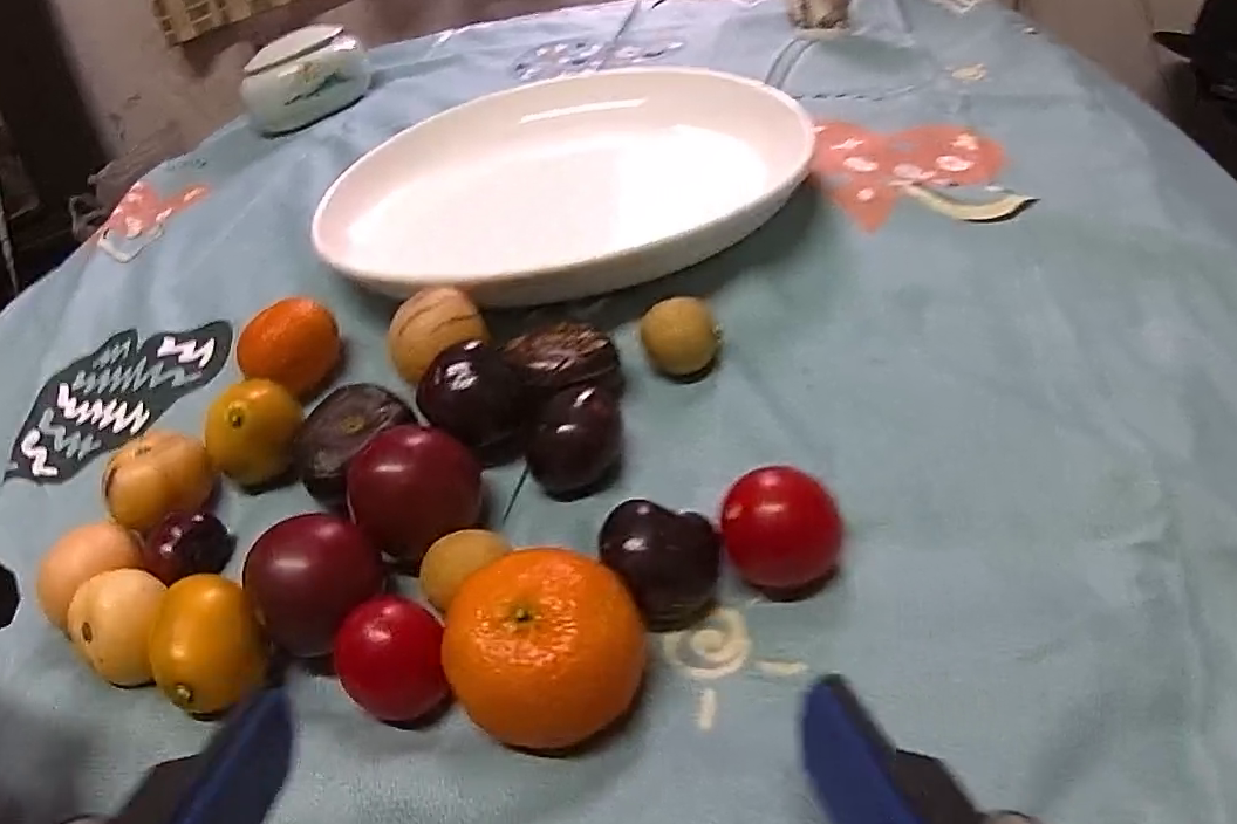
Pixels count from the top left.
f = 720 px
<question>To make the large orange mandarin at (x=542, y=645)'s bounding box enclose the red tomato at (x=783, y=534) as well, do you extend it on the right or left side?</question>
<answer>right</answer>
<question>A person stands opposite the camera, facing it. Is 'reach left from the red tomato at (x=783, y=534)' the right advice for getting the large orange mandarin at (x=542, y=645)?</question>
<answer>no</answer>
